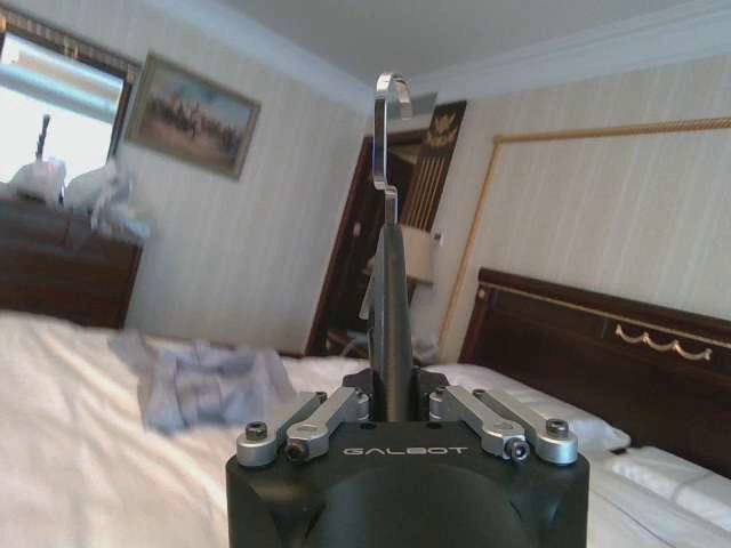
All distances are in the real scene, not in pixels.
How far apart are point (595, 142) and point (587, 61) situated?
0.49 metres

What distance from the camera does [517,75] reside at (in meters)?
2.72

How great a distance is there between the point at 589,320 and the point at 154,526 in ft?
6.31

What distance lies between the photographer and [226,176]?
11.204 feet

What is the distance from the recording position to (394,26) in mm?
2833

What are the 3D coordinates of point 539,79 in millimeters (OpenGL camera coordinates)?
(999, 1164, -2596)

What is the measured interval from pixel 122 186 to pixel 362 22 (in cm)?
181.5

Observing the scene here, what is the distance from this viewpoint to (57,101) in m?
2.73

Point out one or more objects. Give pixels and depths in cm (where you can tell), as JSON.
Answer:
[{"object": "grey-blue garment", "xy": [200, 377], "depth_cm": 106.2}, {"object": "hanger", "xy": [386, 307]}]

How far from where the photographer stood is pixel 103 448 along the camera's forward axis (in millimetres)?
788

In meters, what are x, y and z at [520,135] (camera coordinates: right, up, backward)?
(0.890, 0.842, -2.613)

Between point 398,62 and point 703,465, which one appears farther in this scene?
point 398,62

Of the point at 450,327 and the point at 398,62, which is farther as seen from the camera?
the point at 398,62

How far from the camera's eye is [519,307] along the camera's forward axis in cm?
233.6

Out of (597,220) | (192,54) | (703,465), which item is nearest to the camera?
(703,465)

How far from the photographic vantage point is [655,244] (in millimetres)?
1920

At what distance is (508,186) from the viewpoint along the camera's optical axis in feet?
8.56

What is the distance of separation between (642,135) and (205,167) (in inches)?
109.11
